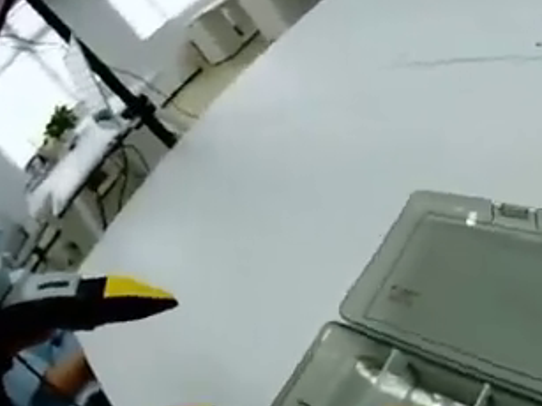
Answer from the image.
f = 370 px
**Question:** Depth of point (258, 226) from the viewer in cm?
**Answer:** Around 41.7 cm.

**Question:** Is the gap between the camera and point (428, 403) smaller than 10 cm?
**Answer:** no

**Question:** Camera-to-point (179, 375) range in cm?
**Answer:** Point (179, 375) sits about 33.1 cm away.

